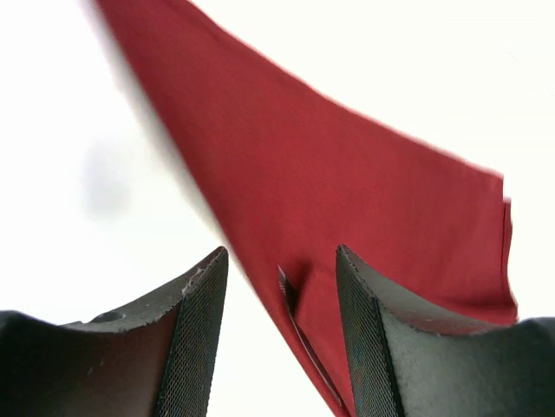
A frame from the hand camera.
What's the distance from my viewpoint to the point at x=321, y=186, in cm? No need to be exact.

roughly 25 centimetres

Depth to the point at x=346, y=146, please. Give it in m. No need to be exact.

roughly 0.27 metres

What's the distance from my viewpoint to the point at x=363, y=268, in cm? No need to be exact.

roughly 11 centimetres

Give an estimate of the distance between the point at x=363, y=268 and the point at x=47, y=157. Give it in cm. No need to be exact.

roughly 15 centimetres

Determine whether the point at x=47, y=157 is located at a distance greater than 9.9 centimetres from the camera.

yes

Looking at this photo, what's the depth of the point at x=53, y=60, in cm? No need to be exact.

roughly 16 centimetres

